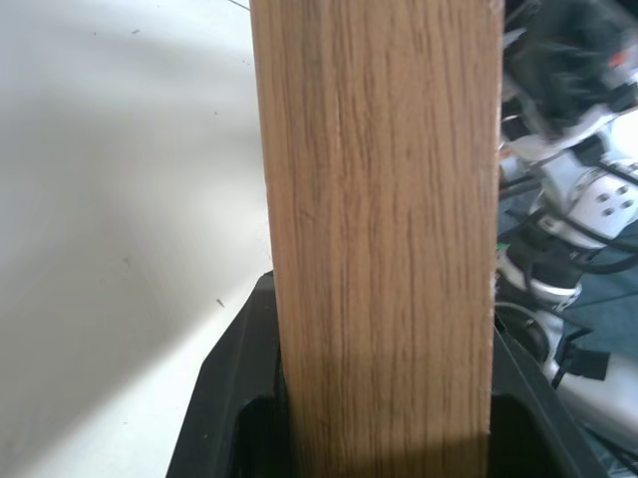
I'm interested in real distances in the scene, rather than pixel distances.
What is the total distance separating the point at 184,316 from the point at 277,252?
6.55 inches

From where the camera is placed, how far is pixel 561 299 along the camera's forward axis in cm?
33.8

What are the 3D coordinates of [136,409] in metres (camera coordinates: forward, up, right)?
(0.173, -0.075, -0.081)

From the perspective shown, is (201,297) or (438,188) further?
(201,297)

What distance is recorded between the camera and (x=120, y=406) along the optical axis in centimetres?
16.7

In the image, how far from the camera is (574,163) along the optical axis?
0.878 ft

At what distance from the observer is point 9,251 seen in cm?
15.0

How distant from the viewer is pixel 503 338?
7.4 centimetres

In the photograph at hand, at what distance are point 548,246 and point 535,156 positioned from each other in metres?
0.095

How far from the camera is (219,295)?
0.235 metres

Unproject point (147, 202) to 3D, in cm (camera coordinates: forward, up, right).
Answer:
(21.2, 2.1, -9.3)

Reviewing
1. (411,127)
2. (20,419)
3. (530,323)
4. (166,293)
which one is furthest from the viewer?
(530,323)

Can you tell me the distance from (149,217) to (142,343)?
67mm

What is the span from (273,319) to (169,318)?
5.75 inches

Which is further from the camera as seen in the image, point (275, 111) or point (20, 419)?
point (20, 419)

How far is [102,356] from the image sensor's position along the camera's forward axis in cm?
16.7

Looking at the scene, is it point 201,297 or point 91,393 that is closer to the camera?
point 91,393

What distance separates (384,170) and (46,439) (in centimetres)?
16.1

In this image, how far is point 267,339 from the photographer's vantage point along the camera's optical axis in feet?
0.231

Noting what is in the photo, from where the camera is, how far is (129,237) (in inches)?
7.72

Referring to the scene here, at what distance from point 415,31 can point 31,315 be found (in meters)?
0.167

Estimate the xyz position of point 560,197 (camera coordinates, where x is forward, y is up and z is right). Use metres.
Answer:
(0.287, 0.032, 0.178)

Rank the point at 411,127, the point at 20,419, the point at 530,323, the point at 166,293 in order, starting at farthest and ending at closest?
1. the point at 530,323
2. the point at 166,293
3. the point at 20,419
4. the point at 411,127
